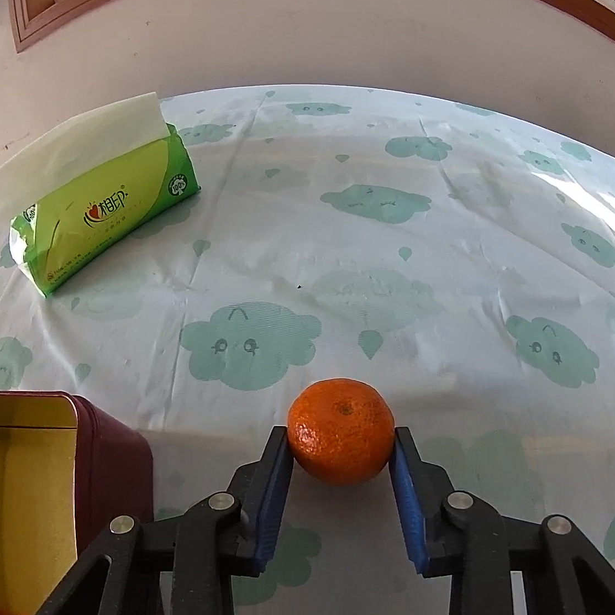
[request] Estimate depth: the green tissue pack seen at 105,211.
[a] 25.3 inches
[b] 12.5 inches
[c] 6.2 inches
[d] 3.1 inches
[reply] c
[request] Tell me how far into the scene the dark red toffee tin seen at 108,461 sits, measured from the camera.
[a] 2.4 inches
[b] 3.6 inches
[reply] b
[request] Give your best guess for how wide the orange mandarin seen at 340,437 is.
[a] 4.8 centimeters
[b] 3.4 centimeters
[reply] b
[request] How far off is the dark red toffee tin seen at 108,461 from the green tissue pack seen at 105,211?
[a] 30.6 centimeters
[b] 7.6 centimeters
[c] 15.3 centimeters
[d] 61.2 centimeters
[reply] c
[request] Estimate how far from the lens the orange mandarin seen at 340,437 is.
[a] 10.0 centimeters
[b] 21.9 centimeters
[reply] a
